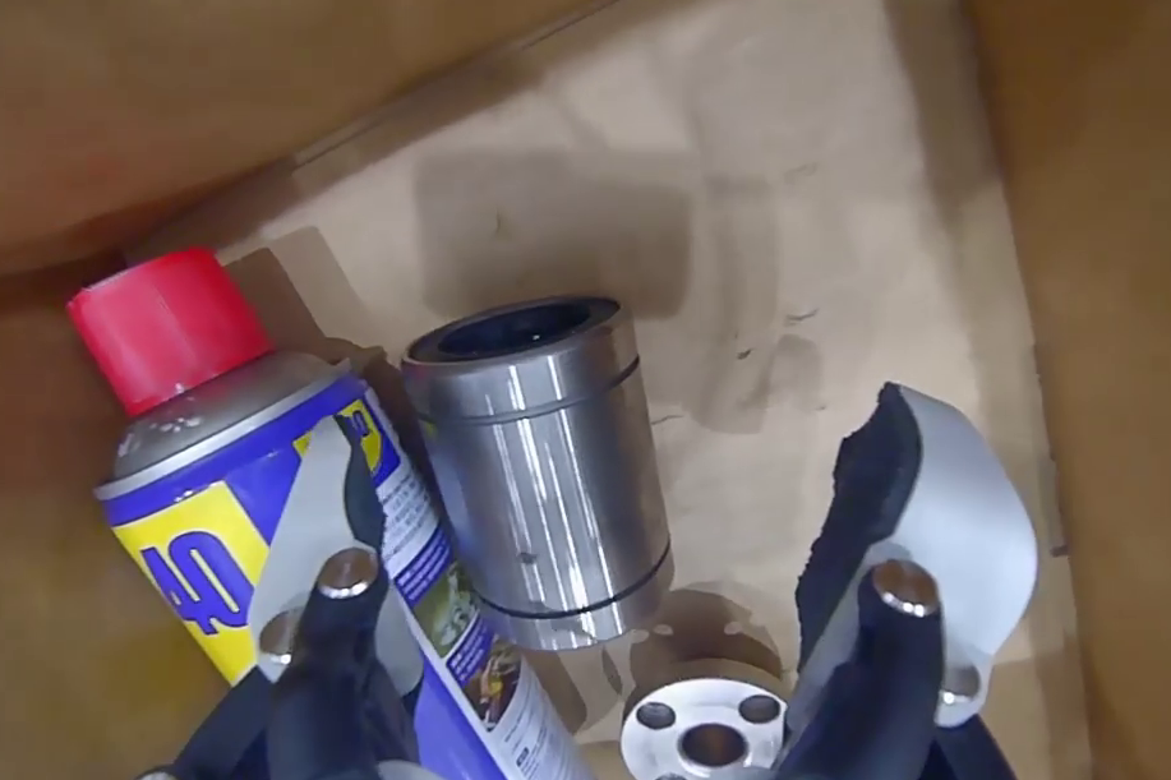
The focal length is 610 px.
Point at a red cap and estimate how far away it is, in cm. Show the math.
Position in the image: (166, 324)
Endpoints: (139, 264), (196, 384)
Size in the image = sqrt((196 - 139)^2 + (384 - 264)^2) = 133 px
Physical size ≈ 2.7 cm
Distance = focal length * physical size / size in the image = 610 * 2.7 / 133 = 12.4 cm
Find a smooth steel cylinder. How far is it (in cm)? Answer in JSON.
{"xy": [530, 400], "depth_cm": 11.4}
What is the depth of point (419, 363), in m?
0.120
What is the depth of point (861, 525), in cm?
8.3
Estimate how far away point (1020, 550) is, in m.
0.072
